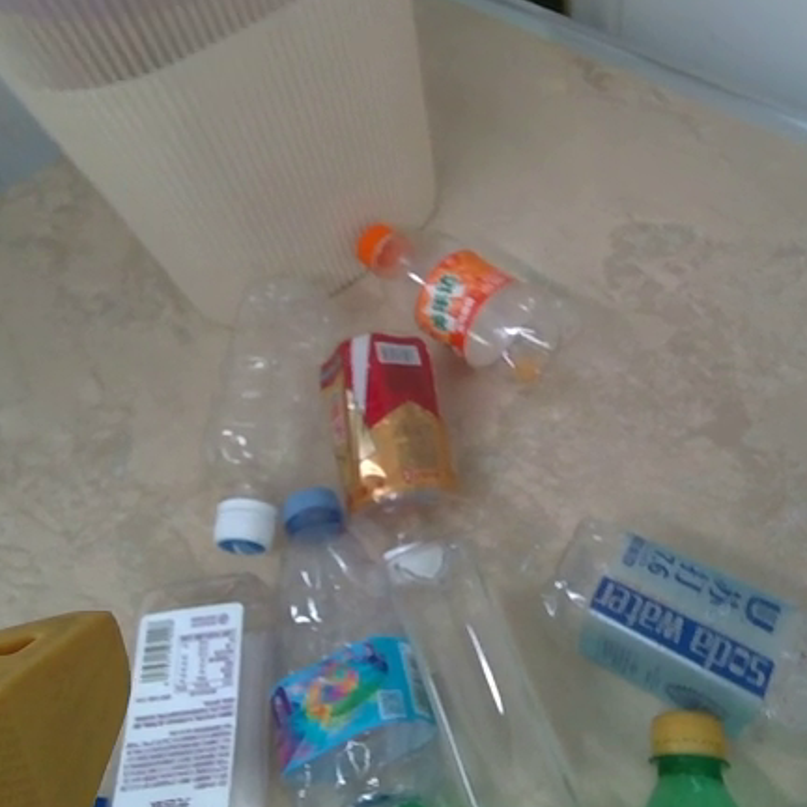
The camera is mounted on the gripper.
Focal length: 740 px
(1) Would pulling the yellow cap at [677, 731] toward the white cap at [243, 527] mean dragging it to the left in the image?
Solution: yes
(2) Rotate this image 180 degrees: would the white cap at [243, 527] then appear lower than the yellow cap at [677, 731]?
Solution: yes
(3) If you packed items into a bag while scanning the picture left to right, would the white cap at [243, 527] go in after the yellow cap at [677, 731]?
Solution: no
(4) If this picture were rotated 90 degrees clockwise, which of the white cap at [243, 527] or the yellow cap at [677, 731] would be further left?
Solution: the yellow cap
